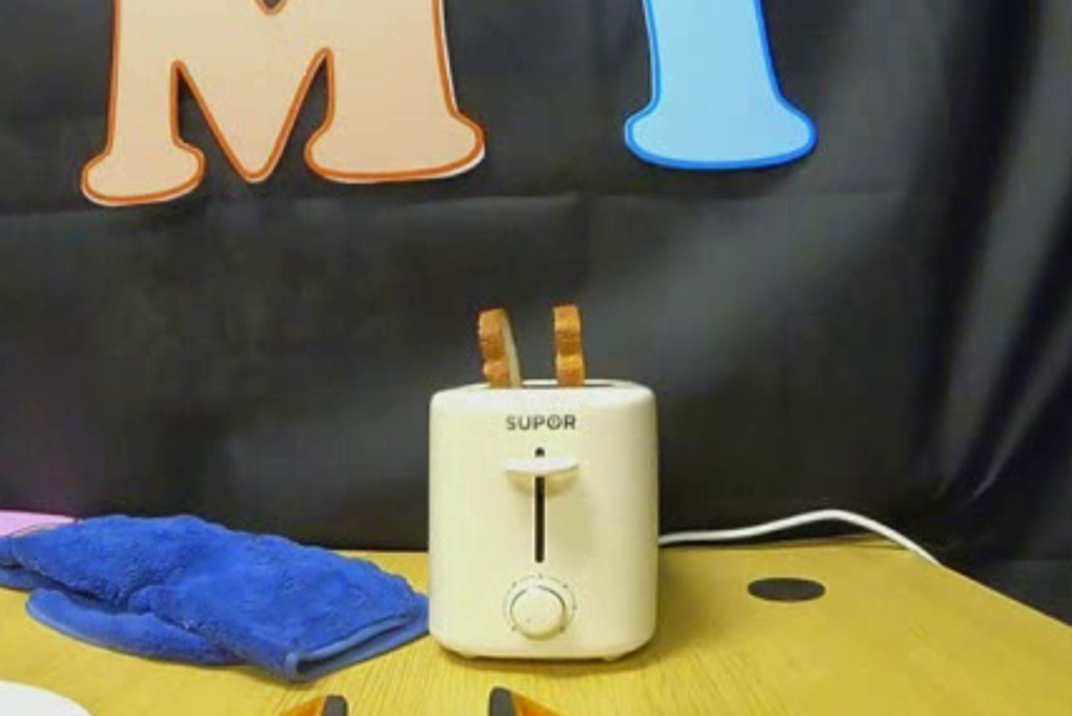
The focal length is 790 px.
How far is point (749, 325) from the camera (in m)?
0.648
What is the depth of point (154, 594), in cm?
47.5
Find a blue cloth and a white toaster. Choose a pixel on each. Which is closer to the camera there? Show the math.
Blue cloth: at (176, 591), depth ~ 47.2 cm
White toaster: at (543, 453), depth ~ 40.6 cm
Comparison: 40.6 < 47.2
Closer: white toaster
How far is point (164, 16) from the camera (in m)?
0.699
